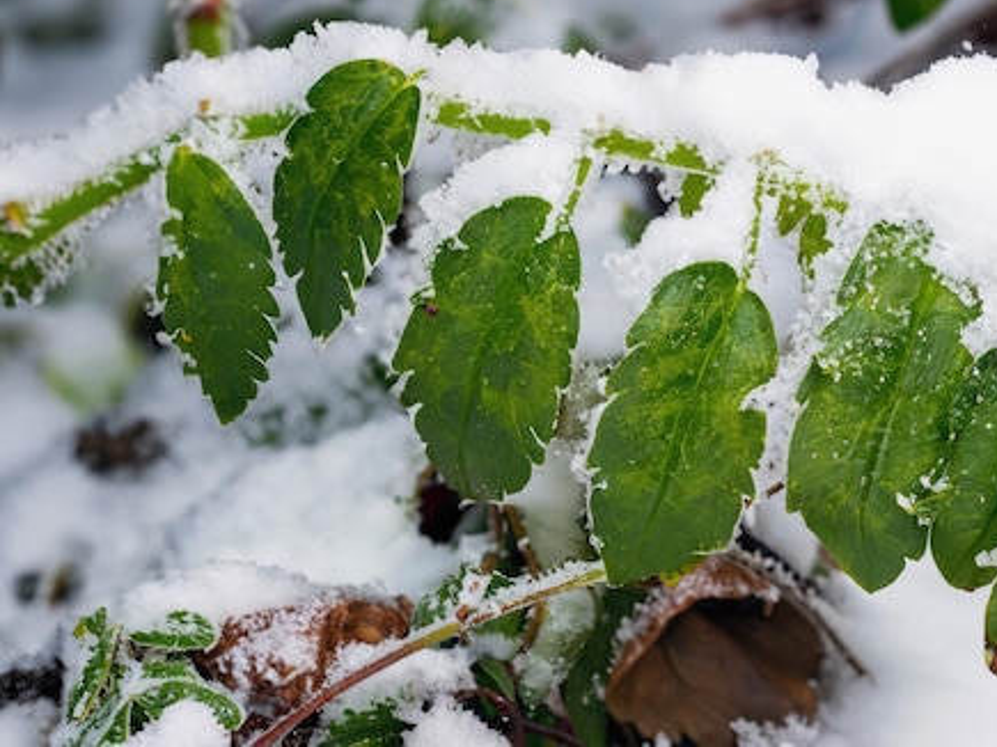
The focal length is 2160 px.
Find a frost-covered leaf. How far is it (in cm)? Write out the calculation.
Position in the image: (876, 409)
Edge pixels: (849, 573), (908, 234)
Size in the image = sqrt((908 - 849)^2 + (573 - 234)^2) = 344 px
Actual size: about 5.0 cm
Depth = focal length * actual size / size in the image = 2160 * 5.0 / 344 = 31.4 cm
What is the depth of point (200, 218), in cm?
33.3
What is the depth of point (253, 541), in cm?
38.4
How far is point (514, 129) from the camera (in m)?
0.337
